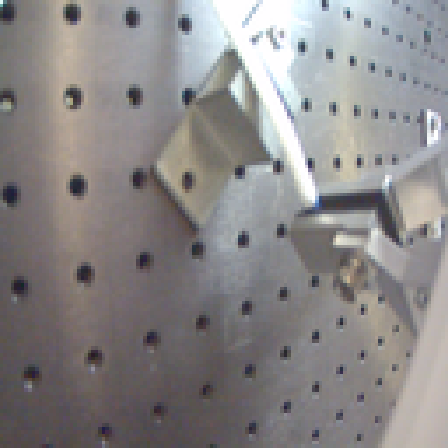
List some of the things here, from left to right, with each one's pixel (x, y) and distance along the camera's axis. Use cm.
metal angle bracket: [243, 113]; 13.5 cm
metal angle bracket: [432, 124]; 30.2 cm

